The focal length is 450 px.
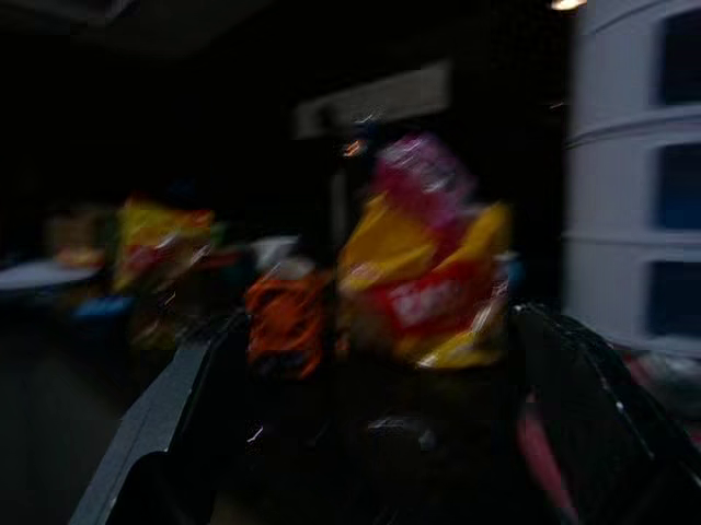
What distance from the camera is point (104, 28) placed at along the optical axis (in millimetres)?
1084

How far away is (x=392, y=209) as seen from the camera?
447 mm

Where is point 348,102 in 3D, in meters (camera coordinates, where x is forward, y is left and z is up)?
(0.946, 0.009, 0.327)

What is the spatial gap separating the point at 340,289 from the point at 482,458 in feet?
0.742

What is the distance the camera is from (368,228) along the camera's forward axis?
1.478ft

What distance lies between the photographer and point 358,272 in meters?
0.443

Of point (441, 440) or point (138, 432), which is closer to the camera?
point (138, 432)

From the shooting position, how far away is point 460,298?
0.407 metres

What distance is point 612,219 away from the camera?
0.437 meters

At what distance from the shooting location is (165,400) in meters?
0.071

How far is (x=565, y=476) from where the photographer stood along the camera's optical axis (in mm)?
84

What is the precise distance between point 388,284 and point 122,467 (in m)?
0.370

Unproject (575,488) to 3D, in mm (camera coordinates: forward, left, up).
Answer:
(79, -41, -43)

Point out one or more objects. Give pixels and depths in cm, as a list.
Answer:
- white container (630, 176): 42.0 cm

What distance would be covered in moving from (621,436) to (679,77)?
0.453 meters

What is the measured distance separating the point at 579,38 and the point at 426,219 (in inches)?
10.39

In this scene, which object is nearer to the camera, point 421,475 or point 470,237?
point 421,475

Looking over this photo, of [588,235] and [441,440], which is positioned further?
[588,235]
